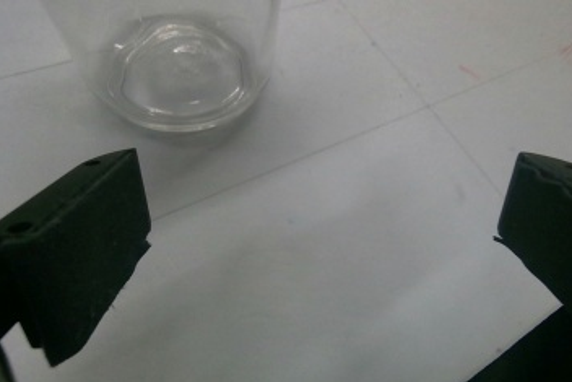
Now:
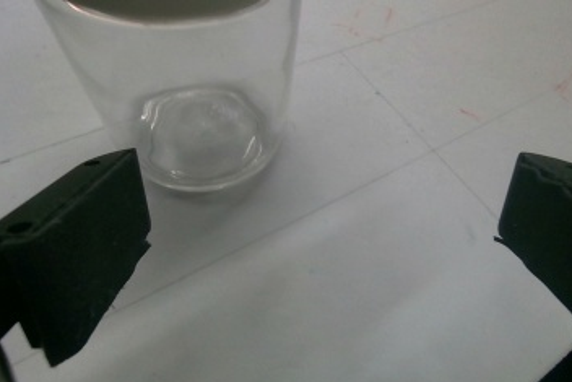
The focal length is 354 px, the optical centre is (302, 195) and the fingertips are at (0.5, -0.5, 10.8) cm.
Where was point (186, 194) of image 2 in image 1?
[160, 134]
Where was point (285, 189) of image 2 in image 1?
[266, 135]
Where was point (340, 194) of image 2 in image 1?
[326, 144]
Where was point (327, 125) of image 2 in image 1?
[316, 73]
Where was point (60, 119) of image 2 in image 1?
[24, 47]
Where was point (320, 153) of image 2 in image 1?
[307, 101]
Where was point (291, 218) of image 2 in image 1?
[272, 166]
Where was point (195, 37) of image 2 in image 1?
out of view
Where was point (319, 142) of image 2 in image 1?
[306, 89]
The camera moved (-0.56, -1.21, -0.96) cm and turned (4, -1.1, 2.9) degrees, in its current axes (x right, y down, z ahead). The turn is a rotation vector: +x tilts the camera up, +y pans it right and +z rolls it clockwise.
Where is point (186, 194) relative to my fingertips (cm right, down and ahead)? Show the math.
Same point in image 1: (160, 134)
Lens distortion: small
Corrected for the turn = (160, 134) rotated by (-4, 1.1, -2.9) degrees = (167, 166)
Shift in y = 166 - 194 = -28 px
Pixels from centre = 166 - 195 = -29 px
Depth = (focal length * move down - pixels from centre * move ahead) / shift = (354 * (-1.21) - (-29) * (-0.96)) / (-28) = (-428.34 - 27.84) / (-28) = -456.18 / (-28) = 16.3 cm
Right of the camera = (x - centre x) * depth / focal length = (186 - 302) * 16.3 / 354 = -5.3 cm
Down from the camera = (y - centre y) * depth / focal length = (194 - 195) * 16.3 / 354 = 0.0 cm
Offset = (right, down, depth) - fingertips = (-5.3, 0.0, 16.3) - (0.5, -0.5, 10.8) = (-5.8, 0.5, 5.5) cm
Between the fingers? no
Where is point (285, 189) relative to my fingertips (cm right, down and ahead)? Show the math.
Same point in image 1: (266, 135)
Lens distortion: small
Corrected for the turn = (266, 135) rotated by (-4, 1.1, -2.9) degrees = (271, 162)
Shift in y = 162 - 189 = -27 px
Pixels from centre = 162 - 195 = -33 px
Depth = (focal length * move down - pixels from centre * move ahead) / shift = (354 * (-1.21) - (-33) * (-0.96)) / (-27) = (-428.34 - 31.68) / (-27) = -460.02 / (-27) = 17.0 cm
Right of the camera = (x - centre x) * depth / focal length = (285 - 302) * 17.0 / 354 = -0.8 cm
Down from the camera = (y - centre y) * depth / focal length = (189 - 195) * 17.0 / 354 = -0.3 cm
Offset = (right, down, depth) - fingertips = (-0.8, -0.3, 17.0) - (0.5, -0.5, 10.8) = (-1.3, 0.2, 6.2) cm
Between the fingers? no
